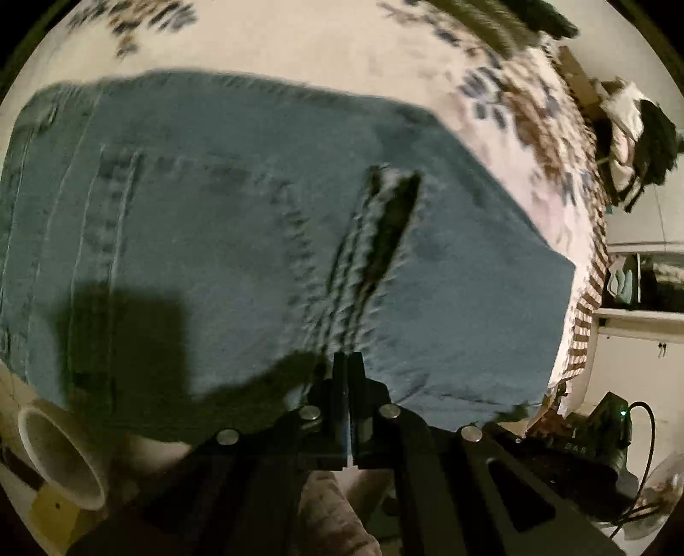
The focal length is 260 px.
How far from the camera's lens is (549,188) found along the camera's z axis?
18.7cm

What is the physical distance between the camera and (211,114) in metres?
0.085

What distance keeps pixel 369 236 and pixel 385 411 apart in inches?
3.12

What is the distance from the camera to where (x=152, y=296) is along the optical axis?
9.0 centimetres

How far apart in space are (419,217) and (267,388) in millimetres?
114

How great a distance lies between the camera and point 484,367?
0.531 ft

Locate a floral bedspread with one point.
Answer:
[299,38]

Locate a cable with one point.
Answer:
[653,435]

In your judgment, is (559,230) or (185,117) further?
(559,230)

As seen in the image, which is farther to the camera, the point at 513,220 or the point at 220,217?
the point at 513,220

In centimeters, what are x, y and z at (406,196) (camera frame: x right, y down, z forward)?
(3.3, -4.7, 12.6)

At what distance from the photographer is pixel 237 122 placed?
0.296 ft

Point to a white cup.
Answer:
(59, 458)

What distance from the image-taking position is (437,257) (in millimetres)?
137

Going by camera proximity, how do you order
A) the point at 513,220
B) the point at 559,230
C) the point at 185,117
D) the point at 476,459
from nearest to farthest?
the point at 476,459 < the point at 185,117 < the point at 513,220 < the point at 559,230

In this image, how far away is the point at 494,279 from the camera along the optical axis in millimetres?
158

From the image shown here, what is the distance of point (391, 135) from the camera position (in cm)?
12.0

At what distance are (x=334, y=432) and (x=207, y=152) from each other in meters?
0.116

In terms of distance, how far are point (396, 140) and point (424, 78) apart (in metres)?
0.069

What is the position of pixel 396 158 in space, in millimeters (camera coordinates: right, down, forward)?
(28, -68, 124)
